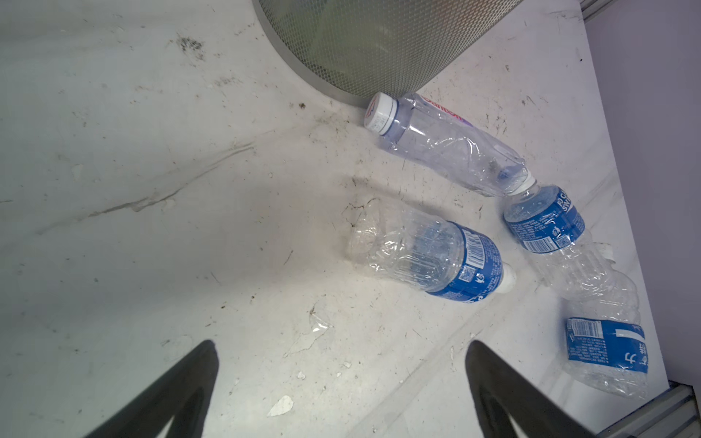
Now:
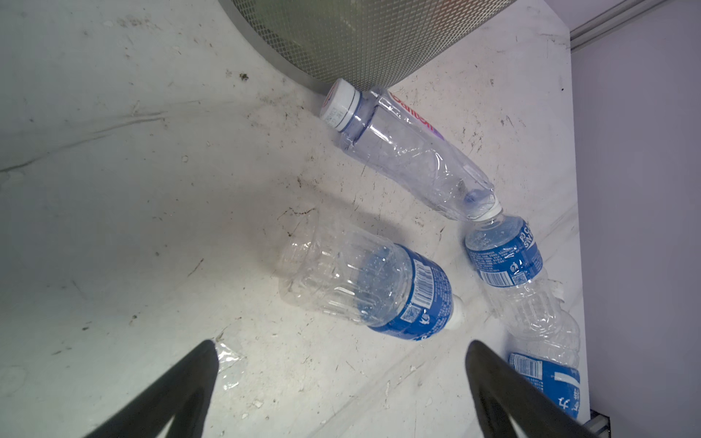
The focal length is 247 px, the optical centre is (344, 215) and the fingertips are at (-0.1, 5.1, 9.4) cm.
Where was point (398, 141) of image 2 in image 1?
[433, 135]
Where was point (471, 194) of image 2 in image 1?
[505, 171]
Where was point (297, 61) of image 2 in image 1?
[343, 86]
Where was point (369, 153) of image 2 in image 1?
[407, 149]
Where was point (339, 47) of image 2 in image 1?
[377, 69]
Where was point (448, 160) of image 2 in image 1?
[479, 143]
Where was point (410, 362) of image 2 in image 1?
[469, 330]
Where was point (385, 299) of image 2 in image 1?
[444, 263]
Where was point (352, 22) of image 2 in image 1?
[385, 46]
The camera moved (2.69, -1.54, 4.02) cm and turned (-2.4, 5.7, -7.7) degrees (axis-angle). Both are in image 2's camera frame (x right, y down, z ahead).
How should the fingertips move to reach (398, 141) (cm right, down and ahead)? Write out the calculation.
Match in image 1: (433, 135)
Lens distortion: small
Corrected for the turn = (433, 135) rotated by (2.4, -5.7, 7.7) degrees = (417, 137)
Shift in x = 417 - 398 = 19 px
Pixels from centre = 417 - 344 = 73 px
Depth = (focal length · move right - pixels from centre · move ahead) / shift = (247 · 2.69 - 73 · 4.02) / 19 = (664.43 - 293.46) / 19 = 370.97 / 19 = 19.5 cm
Right of the camera ≈ 4.3 cm
Down from the camera ≈ -5.4 cm
From the fingertips = (right, down, depth) - fingertips = (4.3, -5.4, 19.5) - (-0.1, 5.1, 9.4) = (4.4, -10.5, 10.1) cm
Would the fingertips close on that exact spot? no
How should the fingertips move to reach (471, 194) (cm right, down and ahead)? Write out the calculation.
Match in image 1: (505, 171)
Lens distortion: small, but non-square pixels can throw off triangulation
Estimated depth ≈ 23.4 cm
Right of the camera ≈ 12.2 cm
Down from the camera ≈ -1.9 cm
From the fingertips = (right, down, depth) - fingertips = (12.2, -1.9, 23.4) - (-0.1, 5.1, 9.4) = (12.3, -7.0, 14.0) cm
Would the fingertips close on that exact spot? no
